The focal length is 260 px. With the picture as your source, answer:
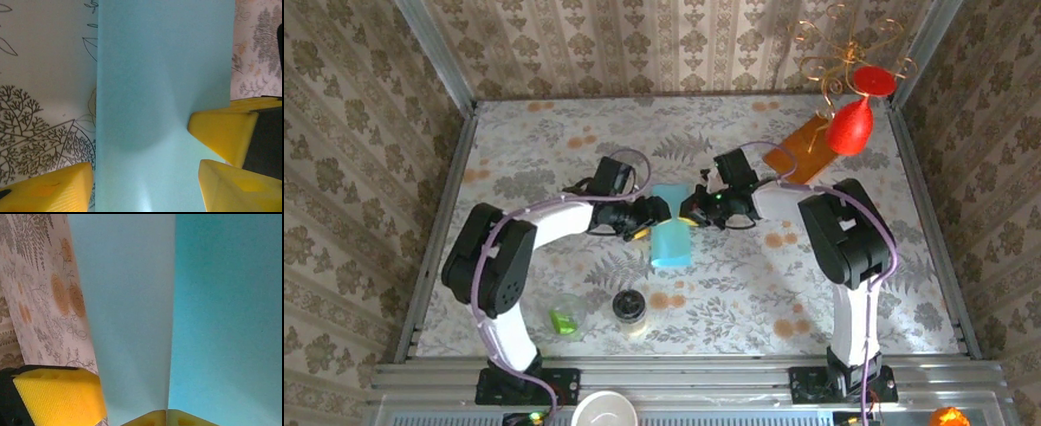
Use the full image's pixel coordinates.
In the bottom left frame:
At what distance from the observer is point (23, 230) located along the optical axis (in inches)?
11.56

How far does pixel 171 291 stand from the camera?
0.12 meters

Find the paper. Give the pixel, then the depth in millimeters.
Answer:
(235, 282), 88 millimeters

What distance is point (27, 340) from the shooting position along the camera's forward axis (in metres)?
0.47

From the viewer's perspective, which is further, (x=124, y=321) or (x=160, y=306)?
(x=124, y=321)

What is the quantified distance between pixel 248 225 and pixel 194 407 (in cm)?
8.7

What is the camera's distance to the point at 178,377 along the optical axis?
5.16 inches

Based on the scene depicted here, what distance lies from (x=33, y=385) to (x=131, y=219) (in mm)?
112

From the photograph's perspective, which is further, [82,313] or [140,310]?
[82,313]

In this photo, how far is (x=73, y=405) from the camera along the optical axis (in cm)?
16.1

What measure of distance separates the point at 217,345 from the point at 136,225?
6.4 cm

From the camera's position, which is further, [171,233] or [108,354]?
[108,354]

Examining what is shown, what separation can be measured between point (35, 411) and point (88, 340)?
0.238ft

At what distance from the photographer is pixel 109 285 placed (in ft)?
0.48

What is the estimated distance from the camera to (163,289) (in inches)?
4.63

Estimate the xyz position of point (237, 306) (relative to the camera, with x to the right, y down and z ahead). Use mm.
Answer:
(34, -5, 90)

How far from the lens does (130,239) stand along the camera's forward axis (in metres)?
0.13

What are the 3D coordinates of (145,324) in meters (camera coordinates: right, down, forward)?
(0.002, 0.002, 0.131)
